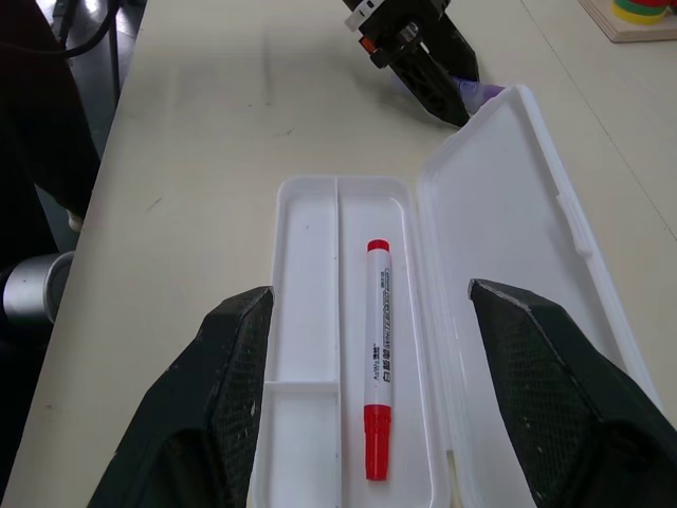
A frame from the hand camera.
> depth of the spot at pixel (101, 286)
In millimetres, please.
249 millimetres
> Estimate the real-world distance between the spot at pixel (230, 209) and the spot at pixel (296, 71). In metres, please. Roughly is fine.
0.15 metres
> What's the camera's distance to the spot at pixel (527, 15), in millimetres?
414 millimetres
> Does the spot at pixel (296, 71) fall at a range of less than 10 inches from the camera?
No
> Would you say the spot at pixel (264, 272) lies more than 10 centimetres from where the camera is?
Yes
